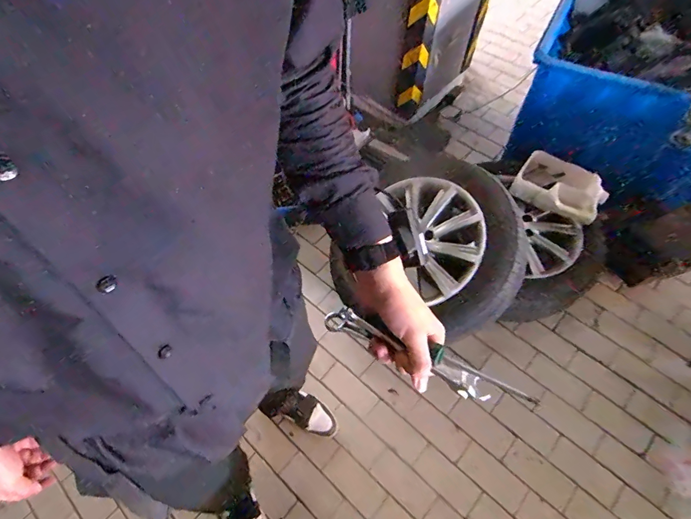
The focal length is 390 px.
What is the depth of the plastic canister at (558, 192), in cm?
146.3
